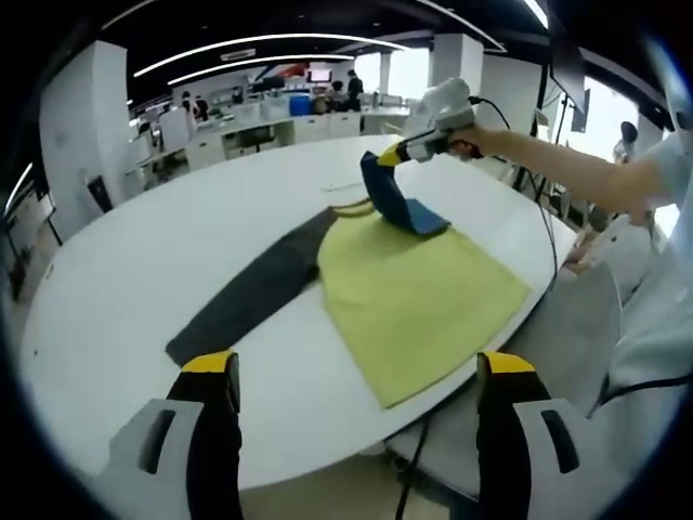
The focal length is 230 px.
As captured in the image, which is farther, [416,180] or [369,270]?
[416,180]

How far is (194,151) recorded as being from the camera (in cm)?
166.2

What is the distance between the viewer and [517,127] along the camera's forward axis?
3.32m

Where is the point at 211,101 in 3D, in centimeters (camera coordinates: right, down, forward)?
(-493.6, -528.7, 522.3)

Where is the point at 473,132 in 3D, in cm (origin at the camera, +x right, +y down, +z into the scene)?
(17.5, -18.7, 27.5)

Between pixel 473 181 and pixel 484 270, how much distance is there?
20.92 inches

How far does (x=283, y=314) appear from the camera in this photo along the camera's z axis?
1.073 ft

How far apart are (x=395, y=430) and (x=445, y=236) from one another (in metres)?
0.40

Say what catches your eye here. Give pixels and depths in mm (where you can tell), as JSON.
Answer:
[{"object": "white oval table", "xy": [119, 283]}, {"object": "blue sleeve", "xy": [401, 204], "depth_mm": 431}]

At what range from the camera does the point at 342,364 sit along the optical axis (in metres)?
0.27

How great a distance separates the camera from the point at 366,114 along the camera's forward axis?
240.3 cm

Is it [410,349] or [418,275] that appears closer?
[410,349]

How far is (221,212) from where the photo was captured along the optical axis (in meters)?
0.55

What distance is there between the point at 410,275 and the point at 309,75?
5.49 metres

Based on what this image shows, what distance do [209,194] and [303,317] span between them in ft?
2.02

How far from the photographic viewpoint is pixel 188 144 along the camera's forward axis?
5.222 ft

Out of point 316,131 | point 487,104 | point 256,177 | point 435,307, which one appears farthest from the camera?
point 487,104

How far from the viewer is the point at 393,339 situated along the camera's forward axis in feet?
0.99
